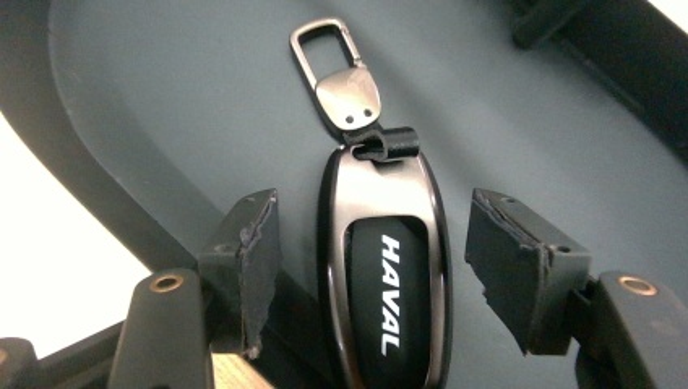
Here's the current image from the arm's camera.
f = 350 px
Answer this for the image: the dark metal HAVAL key fob seen at (388, 274) closer to the camera than the black oval tray seen at (163, 104)?

yes

which is nearer, the surface at (529, 91) or the surface at (544, 235)

the surface at (544, 235)

Tell me by how much the surface at (255, 20) is farther from the camera than the surface at (586, 286). Answer in millimeters. Roughly is fine.

approximately 62 millimeters

Is the surface at (568, 38) in excess of 200 millimeters from the lens?

no

From this vantage point, how far off is the surface at (463, 205) in millimeters? Roughly is fine.

approximately 127 millimeters

